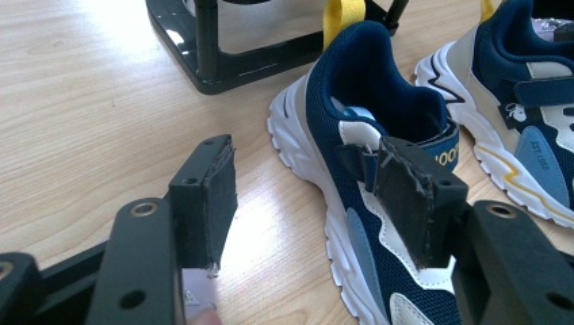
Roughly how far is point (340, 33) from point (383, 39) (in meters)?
0.03

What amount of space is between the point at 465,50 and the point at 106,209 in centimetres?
32.3

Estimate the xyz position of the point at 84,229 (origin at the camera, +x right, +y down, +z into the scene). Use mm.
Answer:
(-126, 42, 182)

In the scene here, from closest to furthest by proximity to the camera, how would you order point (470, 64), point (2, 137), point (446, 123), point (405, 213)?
point (405, 213) < point (446, 123) < point (2, 137) < point (470, 64)

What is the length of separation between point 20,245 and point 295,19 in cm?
32.8

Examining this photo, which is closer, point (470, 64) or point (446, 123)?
point (446, 123)

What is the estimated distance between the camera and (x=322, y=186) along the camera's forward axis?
0.693 ft

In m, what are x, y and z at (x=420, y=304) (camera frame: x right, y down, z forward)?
(0.069, 0.073, 0.151)

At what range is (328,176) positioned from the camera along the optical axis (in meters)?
0.19

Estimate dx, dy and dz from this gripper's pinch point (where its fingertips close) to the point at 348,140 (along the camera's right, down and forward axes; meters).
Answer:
(0.023, -0.014, 0.046)

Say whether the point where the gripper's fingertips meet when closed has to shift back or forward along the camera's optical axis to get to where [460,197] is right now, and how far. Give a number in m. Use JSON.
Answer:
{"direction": "back", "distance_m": 0.035}

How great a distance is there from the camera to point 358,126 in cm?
15.0

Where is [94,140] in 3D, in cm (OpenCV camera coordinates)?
(-14.3, -1.7, 21.7)

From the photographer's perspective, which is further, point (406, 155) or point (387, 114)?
point (387, 114)

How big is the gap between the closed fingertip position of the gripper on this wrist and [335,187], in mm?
82

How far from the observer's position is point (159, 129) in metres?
0.23

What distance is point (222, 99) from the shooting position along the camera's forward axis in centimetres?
26.1

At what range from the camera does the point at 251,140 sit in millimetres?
242

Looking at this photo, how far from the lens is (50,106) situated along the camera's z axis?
0.23 meters

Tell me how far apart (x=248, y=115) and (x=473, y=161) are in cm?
21.5

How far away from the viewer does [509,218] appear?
0.07 m

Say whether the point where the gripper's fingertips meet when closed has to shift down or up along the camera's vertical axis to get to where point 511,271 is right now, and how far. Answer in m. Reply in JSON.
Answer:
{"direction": "down", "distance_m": 0.018}

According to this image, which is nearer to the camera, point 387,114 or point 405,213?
point 405,213

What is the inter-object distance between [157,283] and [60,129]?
224 mm

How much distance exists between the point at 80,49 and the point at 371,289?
0.31 m

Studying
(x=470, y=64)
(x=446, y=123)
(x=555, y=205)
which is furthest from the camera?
(x=470, y=64)

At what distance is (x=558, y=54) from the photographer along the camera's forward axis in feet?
0.80
